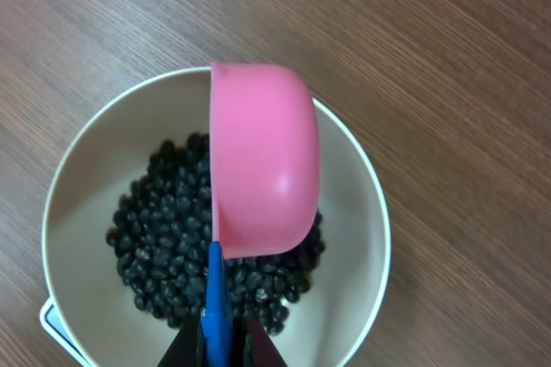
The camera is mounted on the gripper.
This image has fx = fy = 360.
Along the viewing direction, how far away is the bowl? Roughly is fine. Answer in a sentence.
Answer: It's 0.20 m away.
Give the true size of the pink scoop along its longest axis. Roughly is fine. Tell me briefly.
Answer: Probably 0.06 m.
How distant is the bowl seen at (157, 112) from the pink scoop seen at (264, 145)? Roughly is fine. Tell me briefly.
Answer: Approximately 0.11 m.
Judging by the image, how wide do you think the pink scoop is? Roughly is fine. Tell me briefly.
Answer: Something like 0.03 m.
